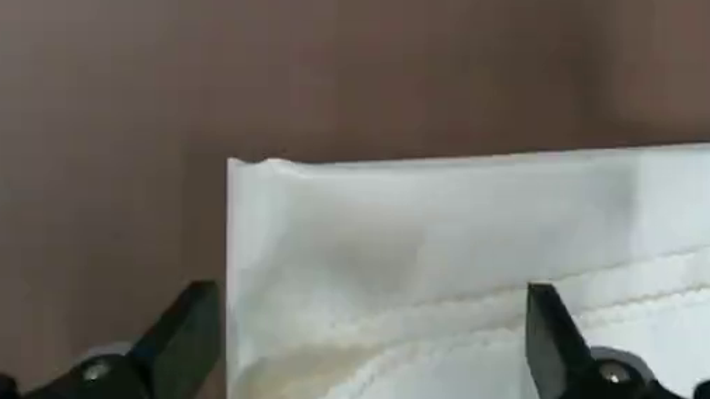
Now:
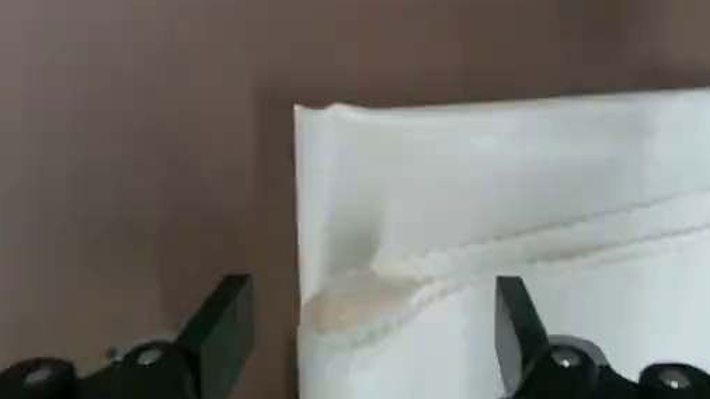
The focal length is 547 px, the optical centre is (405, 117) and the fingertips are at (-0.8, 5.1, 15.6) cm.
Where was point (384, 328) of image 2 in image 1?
out of view
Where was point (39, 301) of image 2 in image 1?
out of view
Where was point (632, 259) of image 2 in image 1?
[599, 324]
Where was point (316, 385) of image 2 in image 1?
out of view
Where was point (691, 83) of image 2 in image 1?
[649, 139]
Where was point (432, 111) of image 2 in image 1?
[383, 168]
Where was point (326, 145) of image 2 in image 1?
[260, 200]
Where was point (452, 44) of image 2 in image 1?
[401, 96]
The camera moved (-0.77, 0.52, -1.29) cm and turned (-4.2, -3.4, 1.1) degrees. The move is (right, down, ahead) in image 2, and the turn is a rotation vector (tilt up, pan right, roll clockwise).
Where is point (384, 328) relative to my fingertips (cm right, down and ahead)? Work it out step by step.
Match in image 1: out of view, so can't triangulate
Estimated depth ≈ 18.6 cm
Right of the camera = (x − centre x) × depth ÷ focal length = (384 − 405) × 18.6 ÷ 547 = -0.7 cm
Down from the camera = (y − centre y) × depth ÷ focal length = (328 − 117) × 18.6 ÷ 547 = 7.2 cm
Offset = (right, down, depth) − fingertips = (-0.7, 7.2, 18.6) − (-0.8, 5.1, 15.6) = (0.1, 2.1, 3.0) cm
Between the fingers? no
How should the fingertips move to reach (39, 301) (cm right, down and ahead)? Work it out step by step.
Match in image 1: out of view, so can't triangulate
Estimated depth ≈ 16.7 cm
Right of the camera ≈ -11.3 cm
Down from the camera ≈ 5.7 cm
Offset = (right, down, depth) − fingertips = (-11.3, 5.7, 16.7) − (-0.8, 5.1, 15.6) = (-10.5, 0.6, 1.1) cm
Between the fingers? no
